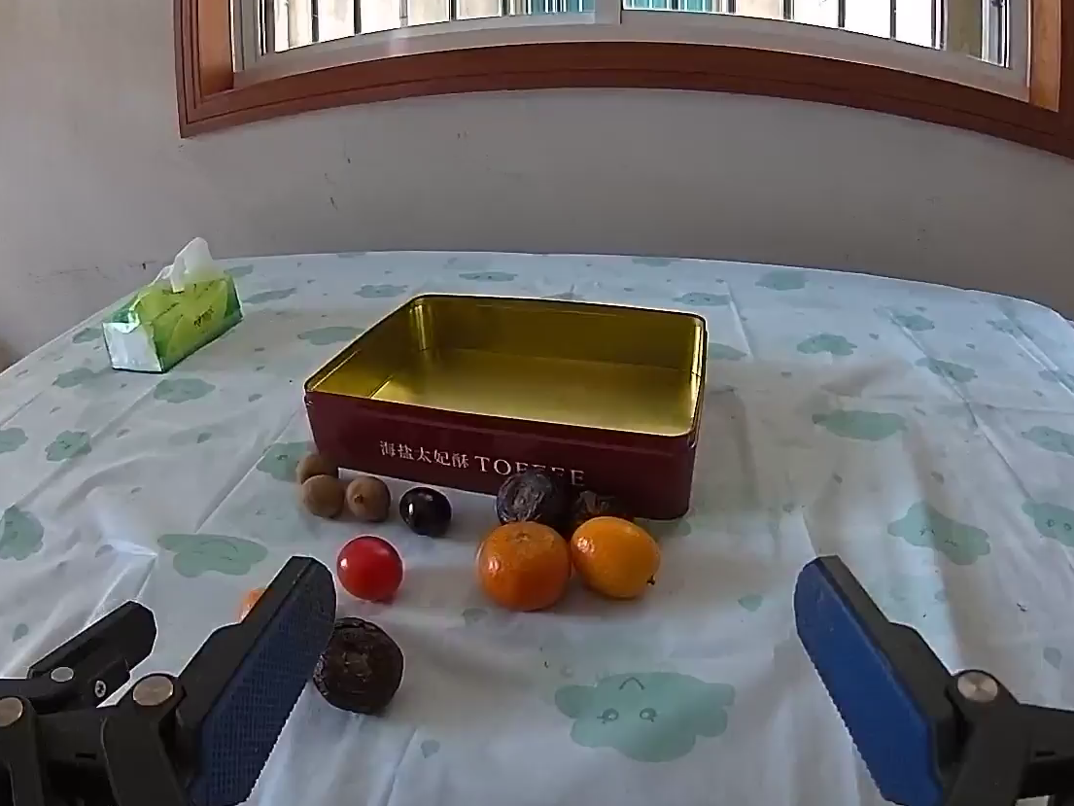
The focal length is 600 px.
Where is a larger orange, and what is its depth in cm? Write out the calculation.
Pixel: (523, 558)
Opposite edges: (476, 566), (570, 566)
Apparent size = 570 - 476 = 94 px
Real size: about 4.1 cm
Depth = focal length * real size / apparent size = 600 * 4.1 / 94 = 26.2 cm
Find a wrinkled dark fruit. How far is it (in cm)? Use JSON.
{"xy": [356, 672], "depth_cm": 20.5}
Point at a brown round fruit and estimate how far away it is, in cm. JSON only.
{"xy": [366, 492], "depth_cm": 30.6}
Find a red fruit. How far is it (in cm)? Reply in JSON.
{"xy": [366, 562], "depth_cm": 25.6}
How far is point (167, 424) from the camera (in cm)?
40.3
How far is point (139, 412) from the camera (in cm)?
42.1
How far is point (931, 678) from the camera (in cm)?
6.8
